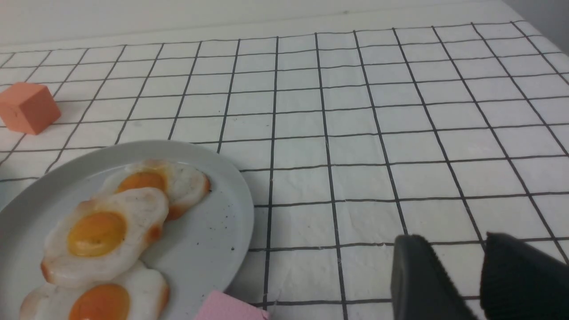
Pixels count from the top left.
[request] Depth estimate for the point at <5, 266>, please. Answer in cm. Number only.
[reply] 27.6
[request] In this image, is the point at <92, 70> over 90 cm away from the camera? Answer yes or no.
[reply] no
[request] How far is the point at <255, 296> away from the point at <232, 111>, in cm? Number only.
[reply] 20.8
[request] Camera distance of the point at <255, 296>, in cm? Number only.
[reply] 25.1
